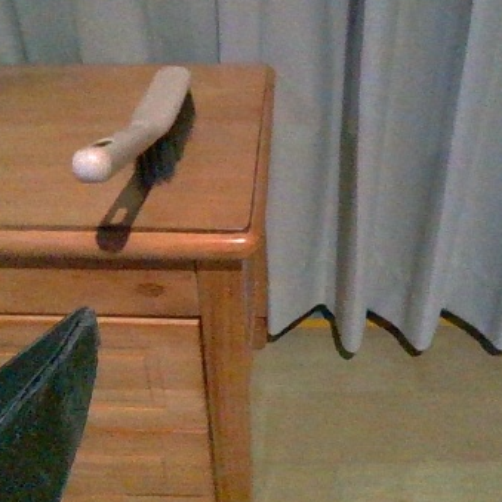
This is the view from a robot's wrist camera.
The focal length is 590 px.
Input: How far ahead along the tool axis is the long pale handle from the TCP in millimeters?
Output: approximately 247 mm
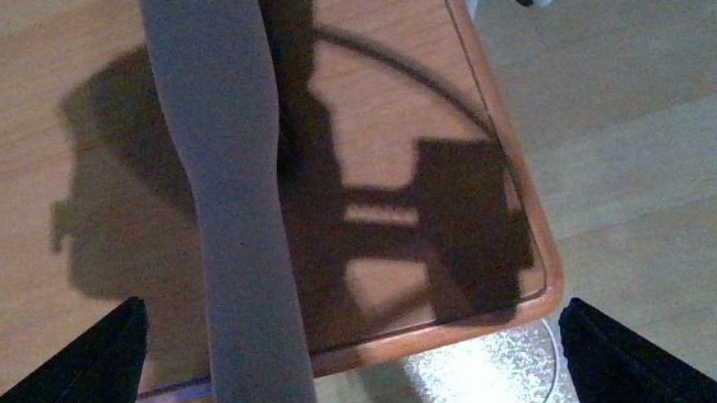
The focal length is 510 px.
Input: How far ahead along the tool axis is the long pale handle from the TCP in millimeters?
Output: approximately 81 mm
